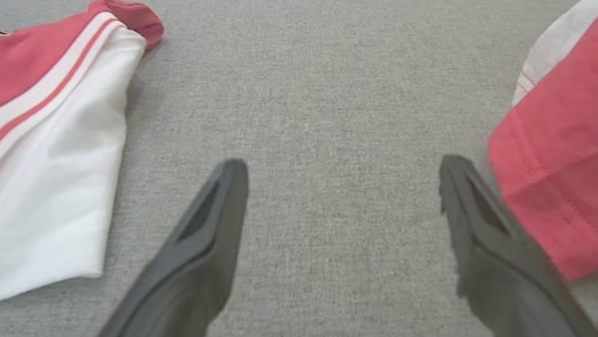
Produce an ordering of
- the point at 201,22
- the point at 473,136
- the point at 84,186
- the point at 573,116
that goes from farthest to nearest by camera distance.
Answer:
the point at 201,22, the point at 473,136, the point at 84,186, the point at 573,116

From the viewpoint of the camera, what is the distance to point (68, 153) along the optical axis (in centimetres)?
20.1

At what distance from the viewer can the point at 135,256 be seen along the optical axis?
0.187 m

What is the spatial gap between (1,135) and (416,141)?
0.175 m

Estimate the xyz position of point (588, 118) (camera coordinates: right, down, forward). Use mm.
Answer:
(103, -18, 164)

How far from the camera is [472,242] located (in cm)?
8.2

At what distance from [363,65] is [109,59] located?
0.429 ft

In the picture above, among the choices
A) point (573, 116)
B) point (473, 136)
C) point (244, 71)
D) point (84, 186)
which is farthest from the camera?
point (244, 71)

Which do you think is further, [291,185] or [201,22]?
[201,22]

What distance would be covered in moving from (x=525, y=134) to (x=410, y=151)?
0.052m

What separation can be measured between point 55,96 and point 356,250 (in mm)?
147

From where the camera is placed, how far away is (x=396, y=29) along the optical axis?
30.2 cm

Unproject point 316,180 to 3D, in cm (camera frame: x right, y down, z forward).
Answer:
(0.8, 0.5, 20.9)

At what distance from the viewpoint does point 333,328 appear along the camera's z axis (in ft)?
0.547

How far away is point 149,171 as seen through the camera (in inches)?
8.46

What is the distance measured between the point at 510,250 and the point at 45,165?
6.96 inches

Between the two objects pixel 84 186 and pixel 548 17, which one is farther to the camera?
pixel 548 17

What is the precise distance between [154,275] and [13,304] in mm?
127

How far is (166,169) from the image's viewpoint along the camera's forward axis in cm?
21.5

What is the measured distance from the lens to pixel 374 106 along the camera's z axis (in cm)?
24.3

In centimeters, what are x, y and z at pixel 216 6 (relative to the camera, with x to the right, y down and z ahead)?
(-5.7, -11.2, 33.5)

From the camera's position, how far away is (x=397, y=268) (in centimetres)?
18.0

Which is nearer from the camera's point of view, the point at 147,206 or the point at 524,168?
the point at 524,168
